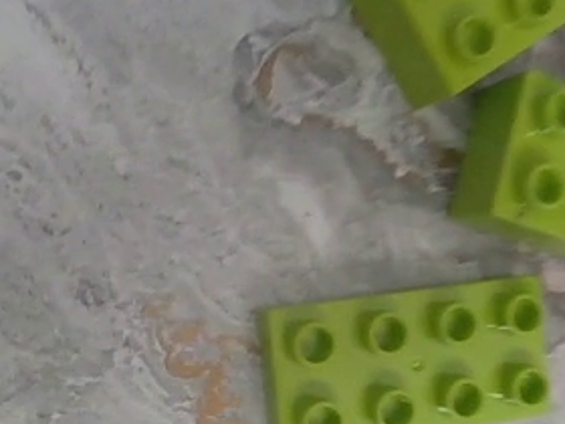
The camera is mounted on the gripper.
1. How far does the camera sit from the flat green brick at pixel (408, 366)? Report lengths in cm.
16.7
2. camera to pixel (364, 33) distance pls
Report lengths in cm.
18.0
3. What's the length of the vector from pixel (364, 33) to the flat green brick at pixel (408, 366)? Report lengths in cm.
7.3
